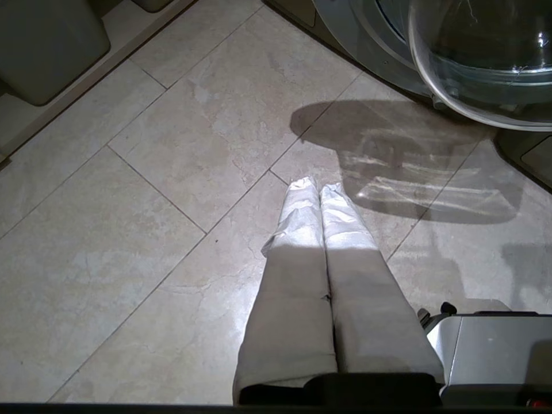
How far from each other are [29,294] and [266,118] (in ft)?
2.182

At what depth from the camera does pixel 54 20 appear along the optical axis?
0.775 m

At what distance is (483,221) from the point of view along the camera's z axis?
843 millimetres

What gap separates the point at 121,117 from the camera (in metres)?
0.945

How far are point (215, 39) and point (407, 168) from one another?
2.006ft

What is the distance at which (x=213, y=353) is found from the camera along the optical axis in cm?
76.3

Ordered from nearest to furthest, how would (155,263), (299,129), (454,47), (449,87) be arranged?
(449,87), (454,47), (155,263), (299,129)

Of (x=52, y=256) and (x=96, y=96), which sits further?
(x=96, y=96)

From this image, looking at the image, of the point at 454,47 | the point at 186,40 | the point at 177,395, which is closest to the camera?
the point at 454,47

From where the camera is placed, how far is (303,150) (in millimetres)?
907

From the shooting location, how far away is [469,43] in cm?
47.8

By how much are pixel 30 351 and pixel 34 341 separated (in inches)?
0.73

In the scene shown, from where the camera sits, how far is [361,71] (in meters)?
0.980

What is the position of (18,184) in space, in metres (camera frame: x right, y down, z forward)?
(-0.607, -0.054, 0.891)

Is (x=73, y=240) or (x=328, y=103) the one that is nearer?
(x=73, y=240)

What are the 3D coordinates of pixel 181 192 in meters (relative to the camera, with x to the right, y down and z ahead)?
(-0.219, -0.035, 0.878)

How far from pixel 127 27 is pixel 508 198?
103.7 centimetres

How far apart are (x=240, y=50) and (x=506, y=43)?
69.8 cm

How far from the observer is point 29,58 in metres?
0.789

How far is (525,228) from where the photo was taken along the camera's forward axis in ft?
2.739

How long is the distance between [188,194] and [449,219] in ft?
1.980

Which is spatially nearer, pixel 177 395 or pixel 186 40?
pixel 177 395

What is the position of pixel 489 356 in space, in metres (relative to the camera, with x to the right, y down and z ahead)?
(0.302, 0.212, 0.517)
